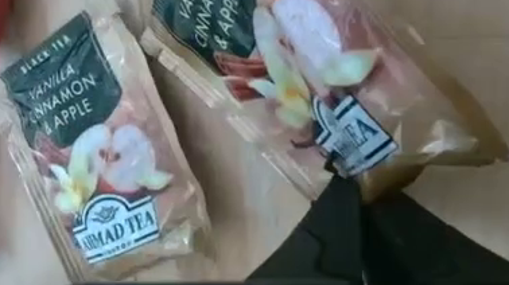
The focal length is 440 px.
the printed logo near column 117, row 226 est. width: 0.018 m
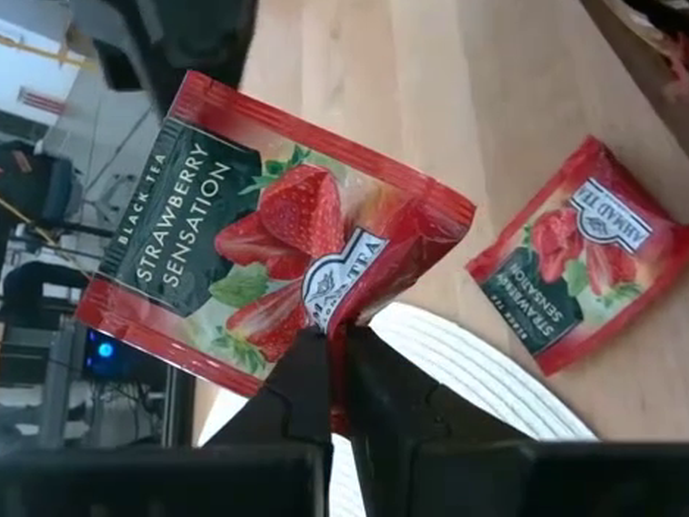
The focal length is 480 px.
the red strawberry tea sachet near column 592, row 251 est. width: 0.070 m
